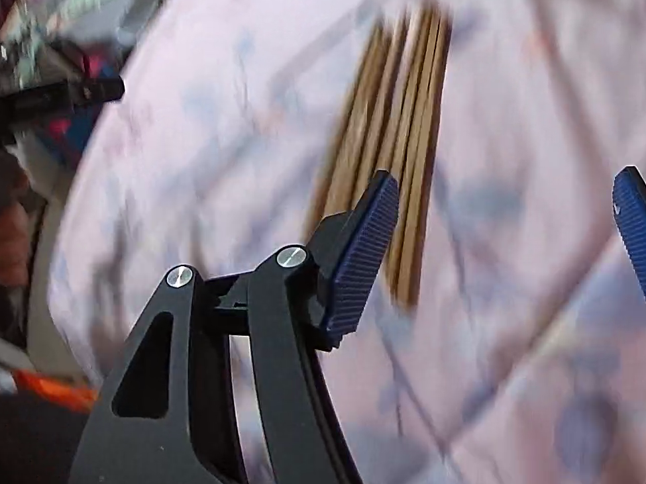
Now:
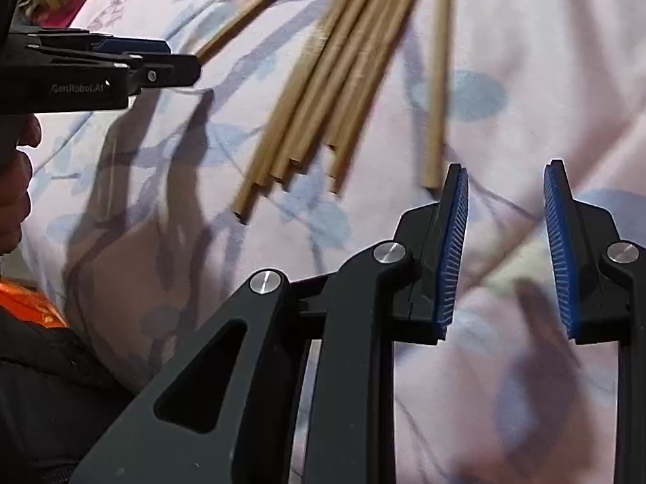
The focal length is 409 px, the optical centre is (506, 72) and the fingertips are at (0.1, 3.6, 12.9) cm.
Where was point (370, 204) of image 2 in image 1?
[425, 310]
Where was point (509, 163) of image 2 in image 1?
[533, 260]
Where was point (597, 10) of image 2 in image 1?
[590, 105]
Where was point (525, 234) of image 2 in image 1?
[555, 313]
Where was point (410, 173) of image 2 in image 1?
[452, 279]
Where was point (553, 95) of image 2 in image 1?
[562, 194]
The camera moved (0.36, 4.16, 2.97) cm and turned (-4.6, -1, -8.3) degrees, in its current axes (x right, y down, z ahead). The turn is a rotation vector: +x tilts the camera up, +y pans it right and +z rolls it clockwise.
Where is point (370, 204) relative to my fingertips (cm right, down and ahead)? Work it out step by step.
Same point in image 1: (425, 310)
Lens distortion: too large to triangulate
Estimated depth ≈ 15.8 cm
Right of the camera ≈ -5.7 cm
Down from the camera ≈ 5.5 cm
From the fingertips = (right, down, depth) − fingertips = (-5.7, 5.5, 15.8) − (0.1, 3.6, 12.9) = (-5.8, 1.9, 2.9) cm
Between the fingers? no
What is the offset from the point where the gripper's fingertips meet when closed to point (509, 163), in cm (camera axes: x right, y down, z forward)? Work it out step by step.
Same point in image 1: (533, 260)
Lens distortion: too large to triangulate
Estimated depth ≈ 16.8 cm
Right of the camera = (x − centre x) × depth ÷ focal length = (509 − 506) × 16.8 ÷ 409 = 0.1 cm
Down from the camera = (y − centre y) × depth ÷ focal length = (163 − 72) × 16.8 ÷ 409 = 3.7 cm
From the fingertips = (right, down, depth) − fingertips = (0.1, 3.7, 16.8) − (0.1, 3.6, 12.9) = (0.0, 0.1, 3.9) cm
Between the fingers? no
